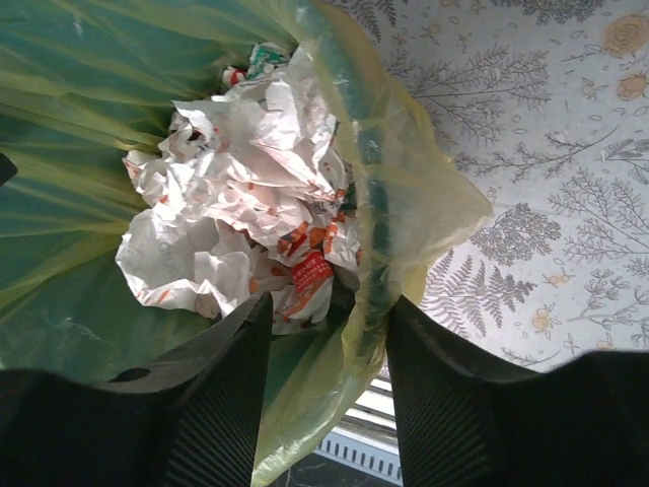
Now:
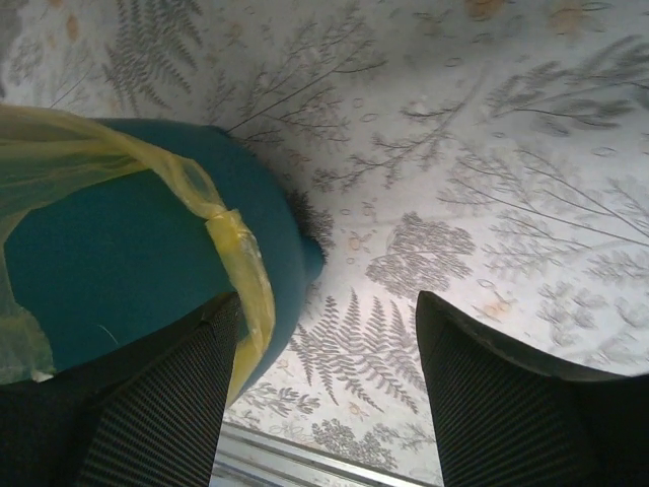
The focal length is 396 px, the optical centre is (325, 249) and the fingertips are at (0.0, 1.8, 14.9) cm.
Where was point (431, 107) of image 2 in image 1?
[569, 139]
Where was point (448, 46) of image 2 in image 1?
[596, 106]
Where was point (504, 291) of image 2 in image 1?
[568, 268]
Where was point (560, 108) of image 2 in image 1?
out of view
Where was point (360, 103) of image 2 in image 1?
[517, 120]
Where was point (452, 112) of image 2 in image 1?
[582, 147]
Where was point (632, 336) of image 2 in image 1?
[636, 309]
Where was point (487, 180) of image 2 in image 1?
[586, 196]
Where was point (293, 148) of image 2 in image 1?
[446, 132]
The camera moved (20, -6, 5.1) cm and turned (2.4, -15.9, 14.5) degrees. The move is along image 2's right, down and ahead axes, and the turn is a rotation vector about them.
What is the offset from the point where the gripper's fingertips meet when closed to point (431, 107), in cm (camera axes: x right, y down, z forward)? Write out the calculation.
In image 1: (569, 139)
Lens distortion: small
Corrected for the turn = (569, 139) rotated by (-2.4, 15.9, -14.5) degrees = (704, 47)
Disparity in x = 704 - 431 = 273 px
Pixels from centre = 704 - 325 = 379 px
Depth = (focal length * move right - pixels from centre * move ahead) / disparity = (396 * 20 - 379 * 5.1) / 273 = (7920 - 1932.9) / 273 = 5987.1 / 273 = 21.9 cm
Right of the camera = (x - centre x) * depth / focal length = (431 - 325) * 21.9 / 396 = 5.9 cm
Down from the camera = (y - centre y) * depth / focal length = (107 - 249) * 21.9 / 396 = -7.9 cm
Offset = (right, down, depth) - fingertips = (5.9, -7.9, 21.9) - (0.0, 1.8, 14.9) = (5.9, -9.7, 7.0) cm
Is that point where the fingertips would close? no
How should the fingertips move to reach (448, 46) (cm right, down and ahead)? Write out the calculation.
In image 1: (596, 106)
Lens distortion: small
Corrected for the turn = (596, 106) rotated by (-2.4, 15.9, -14.5) degrees = (730, -4)
Disparity in x = 730 - 448 = 282 px
Pixels from centre = 730 - 325 = 405 px
Depth = (focal length * move right - pixels from centre * move ahead) / disparity = (396 * 20 - 405 * 5.1) / 282 = (7920 - 2065.5) / 282 = 5854.5 / 282 = 20.8 cm
Right of the camera: about 6.5 cm
Down from the camera: about -10.9 cm
Offset = (right, down, depth) - fingertips = (6.5, -10.9, 20.8) - (0.0, 1.8, 14.9) = (6.5, -12.7, 5.9) cm
Is that point where the fingertips would close? no
